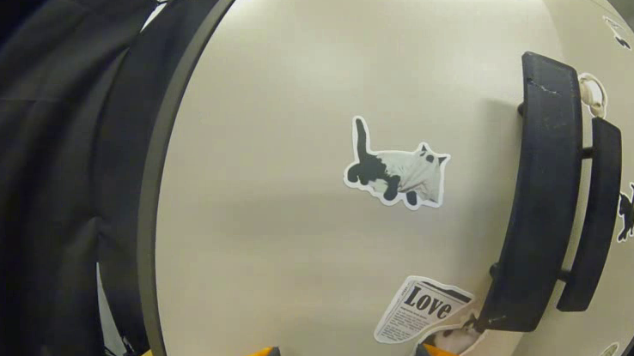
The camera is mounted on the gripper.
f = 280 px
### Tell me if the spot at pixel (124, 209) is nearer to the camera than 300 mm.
no

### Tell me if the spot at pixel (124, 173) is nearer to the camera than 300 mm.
no

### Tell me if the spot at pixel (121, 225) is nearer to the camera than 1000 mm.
yes

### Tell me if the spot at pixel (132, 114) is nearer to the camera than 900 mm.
yes

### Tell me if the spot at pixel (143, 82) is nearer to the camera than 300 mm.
no

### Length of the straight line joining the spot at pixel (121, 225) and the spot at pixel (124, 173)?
~149 mm

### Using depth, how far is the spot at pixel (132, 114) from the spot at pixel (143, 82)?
~114 mm

